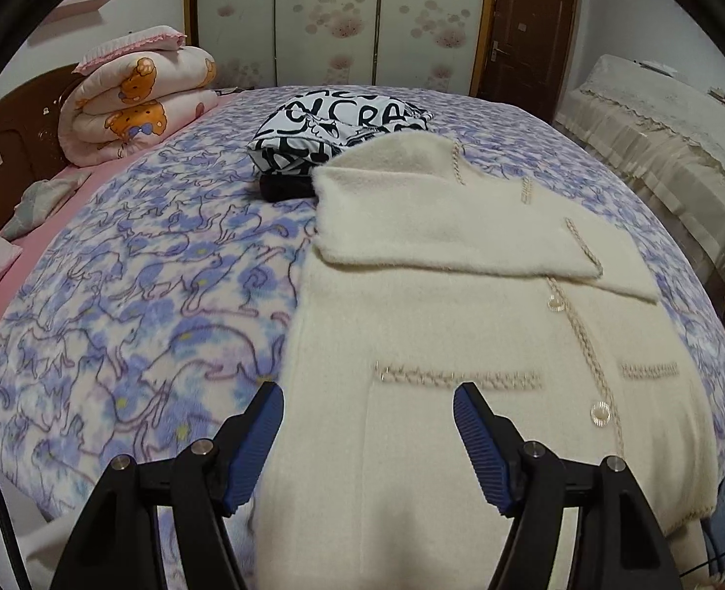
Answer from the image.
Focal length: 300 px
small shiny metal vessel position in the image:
no small shiny metal vessel in this image
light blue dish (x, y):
can't see any light blue dish
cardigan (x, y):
(465, 321)
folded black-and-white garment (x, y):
(337, 124)
